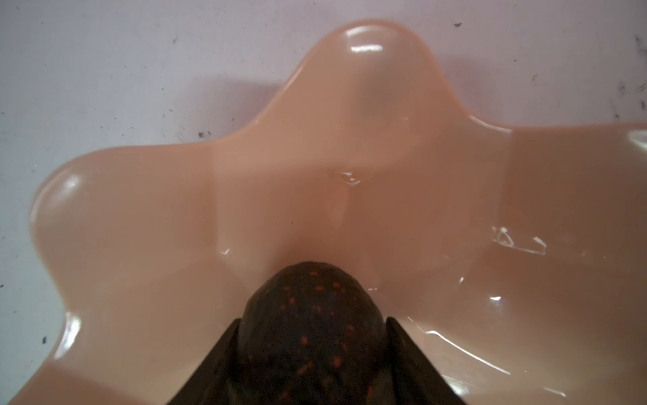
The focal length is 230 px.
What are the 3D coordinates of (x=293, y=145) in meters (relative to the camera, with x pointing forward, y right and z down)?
(0.075, -0.006, -0.017)

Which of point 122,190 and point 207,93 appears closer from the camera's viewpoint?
point 122,190

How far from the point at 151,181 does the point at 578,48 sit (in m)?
0.227

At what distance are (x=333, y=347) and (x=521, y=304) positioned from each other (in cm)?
8.8

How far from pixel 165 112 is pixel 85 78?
5.3 cm

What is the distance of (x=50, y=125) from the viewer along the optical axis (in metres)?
0.134

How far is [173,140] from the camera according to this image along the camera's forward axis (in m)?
0.133

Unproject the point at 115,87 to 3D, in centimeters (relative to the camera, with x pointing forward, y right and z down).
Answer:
(13.5, -11.6, -6.4)

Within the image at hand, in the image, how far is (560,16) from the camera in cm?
13.2

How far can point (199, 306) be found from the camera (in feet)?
0.331

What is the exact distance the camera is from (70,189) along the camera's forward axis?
6.3cm

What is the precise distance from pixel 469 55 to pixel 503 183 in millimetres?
98

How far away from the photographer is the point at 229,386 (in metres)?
0.062

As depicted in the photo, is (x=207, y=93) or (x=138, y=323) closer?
(x=138, y=323)

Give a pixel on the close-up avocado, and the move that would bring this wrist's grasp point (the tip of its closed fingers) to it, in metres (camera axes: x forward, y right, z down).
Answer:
[312, 333], offset (-0.026, 0.001, -0.013)

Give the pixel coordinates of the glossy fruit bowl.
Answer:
(349, 158)

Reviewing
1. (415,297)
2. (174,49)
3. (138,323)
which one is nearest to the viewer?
(138,323)

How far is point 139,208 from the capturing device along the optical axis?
0.072m

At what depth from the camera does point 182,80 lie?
134 mm
